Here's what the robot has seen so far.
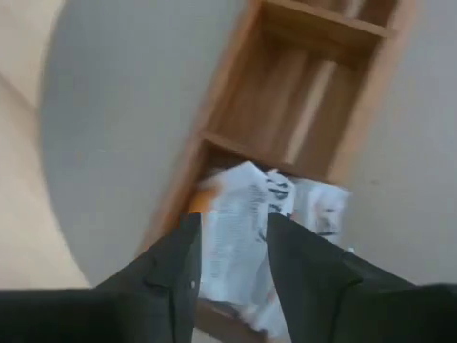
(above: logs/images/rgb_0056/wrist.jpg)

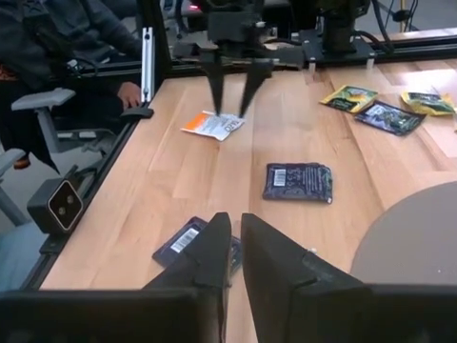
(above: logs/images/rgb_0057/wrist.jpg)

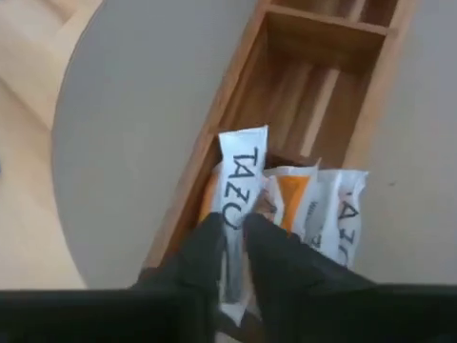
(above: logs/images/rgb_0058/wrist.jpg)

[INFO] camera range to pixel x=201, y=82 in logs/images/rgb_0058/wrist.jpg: 223 millimeters.
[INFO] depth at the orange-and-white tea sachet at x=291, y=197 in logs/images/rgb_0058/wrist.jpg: 122 millimeters.
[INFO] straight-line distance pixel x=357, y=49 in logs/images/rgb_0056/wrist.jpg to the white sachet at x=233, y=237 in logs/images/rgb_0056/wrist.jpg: 119 millimeters.
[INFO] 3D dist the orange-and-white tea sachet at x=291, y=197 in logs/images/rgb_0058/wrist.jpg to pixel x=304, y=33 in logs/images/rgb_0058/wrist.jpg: 105 millimeters.
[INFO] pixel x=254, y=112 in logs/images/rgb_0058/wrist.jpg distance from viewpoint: 202 millimeters.
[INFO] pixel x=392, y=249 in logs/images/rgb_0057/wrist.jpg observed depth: 290 millimeters.
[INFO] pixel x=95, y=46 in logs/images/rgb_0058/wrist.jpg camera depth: 242 millimeters.
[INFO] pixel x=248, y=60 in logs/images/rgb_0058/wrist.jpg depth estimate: 171 millimeters.
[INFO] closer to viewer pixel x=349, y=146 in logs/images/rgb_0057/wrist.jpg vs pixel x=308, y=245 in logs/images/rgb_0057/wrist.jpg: Pixel x=308, y=245 in logs/images/rgb_0057/wrist.jpg.
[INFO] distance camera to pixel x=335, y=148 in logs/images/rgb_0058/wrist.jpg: 190 millimeters.
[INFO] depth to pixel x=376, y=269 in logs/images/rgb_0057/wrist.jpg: 275 millimeters.
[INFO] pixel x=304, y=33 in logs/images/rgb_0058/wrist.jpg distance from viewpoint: 177 millimeters.
